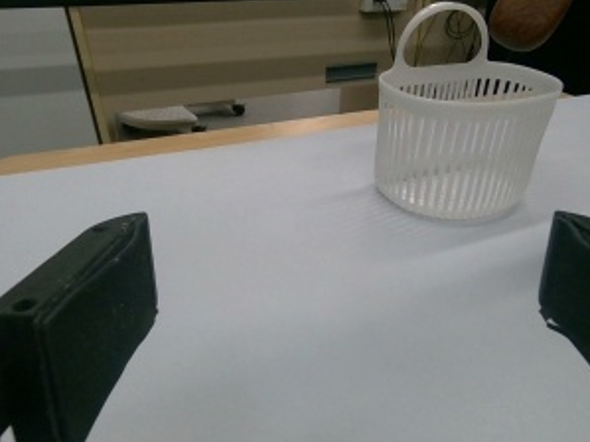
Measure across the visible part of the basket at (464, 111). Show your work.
Physical span: about 12.2 cm
Edges: (380, 87), (539, 144)
Span in pixels = sqrt((539 - 380)^2 + (144 - 87)^2) = 169 px
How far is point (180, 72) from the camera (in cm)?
137.4
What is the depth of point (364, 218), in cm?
32.7
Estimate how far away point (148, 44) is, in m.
1.294
